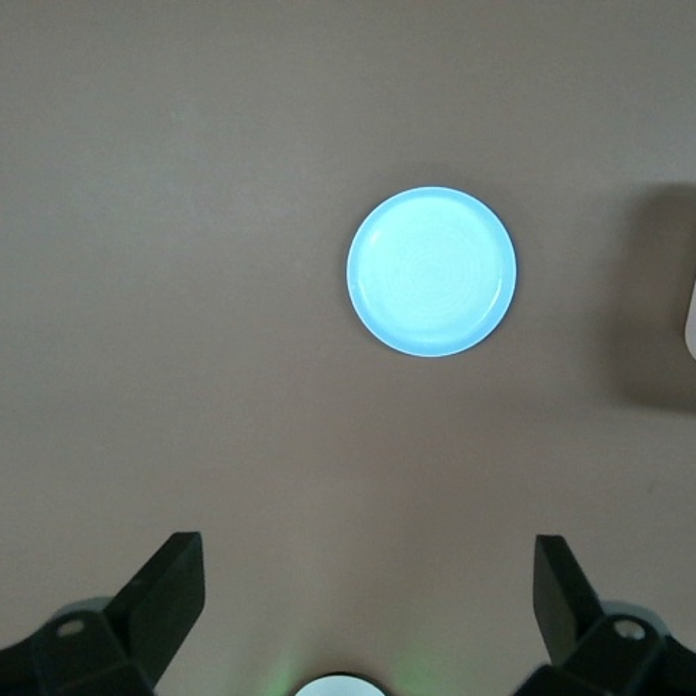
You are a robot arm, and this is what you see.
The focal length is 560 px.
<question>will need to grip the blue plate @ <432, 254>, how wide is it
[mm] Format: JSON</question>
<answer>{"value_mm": 186}</answer>
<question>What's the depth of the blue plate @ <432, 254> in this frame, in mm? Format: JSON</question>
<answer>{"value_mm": 626}</answer>
